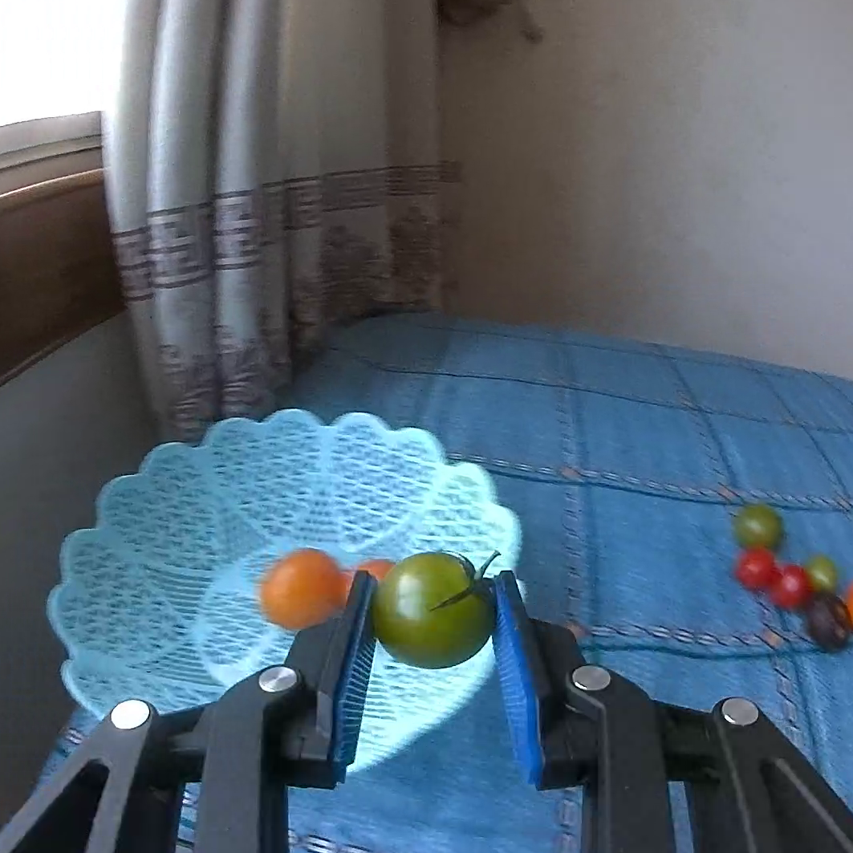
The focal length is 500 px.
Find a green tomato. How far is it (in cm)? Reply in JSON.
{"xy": [424, 631], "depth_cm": 10.4}
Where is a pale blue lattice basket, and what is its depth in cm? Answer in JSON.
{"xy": [152, 609], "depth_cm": 21.6}
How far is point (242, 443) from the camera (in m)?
0.280
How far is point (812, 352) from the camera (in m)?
1.019
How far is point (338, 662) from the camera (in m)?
0.083
